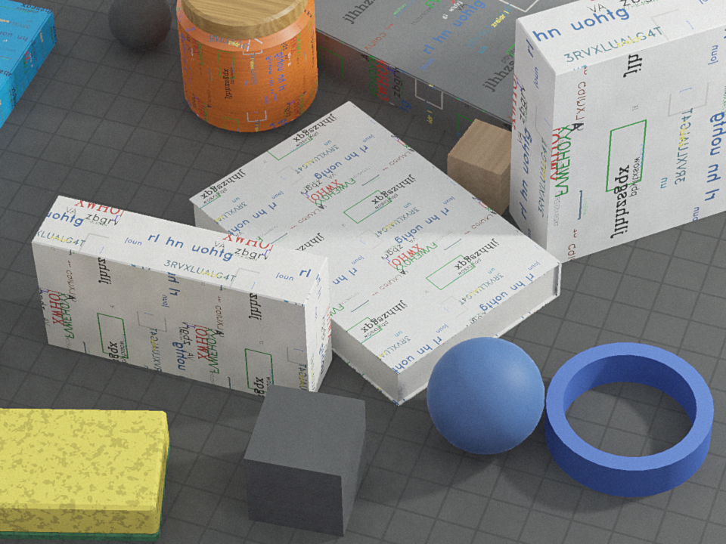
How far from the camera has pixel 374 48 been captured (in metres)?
1.60

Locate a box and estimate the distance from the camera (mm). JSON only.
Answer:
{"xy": [183, 298], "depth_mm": 1398}

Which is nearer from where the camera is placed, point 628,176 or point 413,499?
point 413,499

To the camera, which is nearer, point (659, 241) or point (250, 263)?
point (250, 263)

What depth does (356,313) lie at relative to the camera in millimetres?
1443

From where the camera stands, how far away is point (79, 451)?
1.37 metres

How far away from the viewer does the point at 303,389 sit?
4.664ft

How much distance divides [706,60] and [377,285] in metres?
0.23

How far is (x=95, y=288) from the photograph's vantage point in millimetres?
1417

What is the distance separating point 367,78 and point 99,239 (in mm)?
276

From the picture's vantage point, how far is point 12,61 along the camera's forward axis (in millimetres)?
1603

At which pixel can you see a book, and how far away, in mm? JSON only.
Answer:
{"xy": [386, 245], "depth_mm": 1480}

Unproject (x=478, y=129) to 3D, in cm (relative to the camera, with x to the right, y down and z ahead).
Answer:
(7.2, -8.9, 153.7)

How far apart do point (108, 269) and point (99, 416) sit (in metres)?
0.08

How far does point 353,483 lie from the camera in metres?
1.37

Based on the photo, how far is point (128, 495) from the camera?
4.436ft

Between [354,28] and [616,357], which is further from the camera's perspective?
[354,28]

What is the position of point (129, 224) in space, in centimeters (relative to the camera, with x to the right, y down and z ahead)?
(-13.4, -2.7, 141.3)

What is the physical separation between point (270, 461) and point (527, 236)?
244 mm
